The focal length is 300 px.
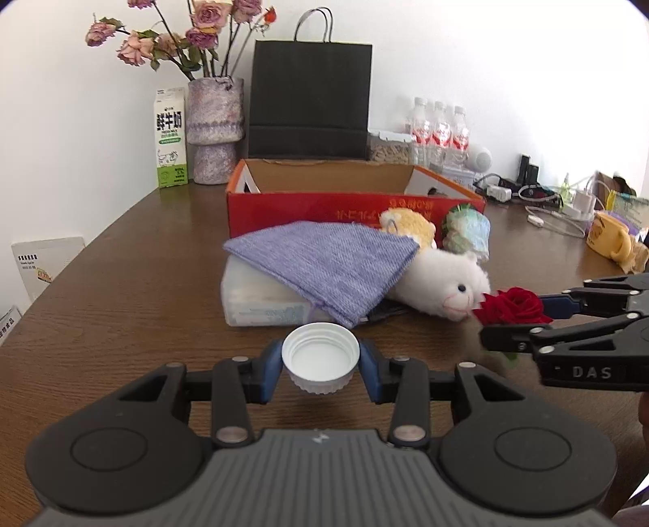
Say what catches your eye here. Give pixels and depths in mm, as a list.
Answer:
- purple pouch [333, 268]: 219 mm
- black paper bag [310, 97]: 562 mm
- open red cardboard box [349, 211]: 335 mm
- white wipes pack [252, 300]: 214 mm
- crumpled greenish bag [467, 233]: 319 mm
- milk carton [170, 142]: 574 mm

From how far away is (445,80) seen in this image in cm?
65.2

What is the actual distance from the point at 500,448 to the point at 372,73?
0.80m

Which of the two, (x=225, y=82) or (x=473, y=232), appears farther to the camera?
(x=225, y=82)

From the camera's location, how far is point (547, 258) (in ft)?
1.28

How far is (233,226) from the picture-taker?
0.32 metres

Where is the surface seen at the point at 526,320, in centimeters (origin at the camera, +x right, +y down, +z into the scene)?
(13.8, 3.3, 17.0)

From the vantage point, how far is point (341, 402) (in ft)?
0.58

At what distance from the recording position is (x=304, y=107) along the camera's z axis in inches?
22.46

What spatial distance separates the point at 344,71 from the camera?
0.54 metres

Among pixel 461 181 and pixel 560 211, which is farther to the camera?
pixel 560 211

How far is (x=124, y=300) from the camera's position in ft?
0.81

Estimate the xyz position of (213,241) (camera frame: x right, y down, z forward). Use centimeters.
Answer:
(-13.7, -3.8, 36.7)

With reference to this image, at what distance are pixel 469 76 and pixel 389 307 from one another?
78.5cm

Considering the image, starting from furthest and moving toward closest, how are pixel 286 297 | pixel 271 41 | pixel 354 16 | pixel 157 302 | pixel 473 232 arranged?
pixel 354 16 → pixel 271 41 → pixel 473 232 → pixel 157 302 → pixel 286 297

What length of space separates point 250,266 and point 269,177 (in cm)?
33.3

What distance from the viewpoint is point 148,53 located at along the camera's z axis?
38.9 cm

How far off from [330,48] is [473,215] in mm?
474
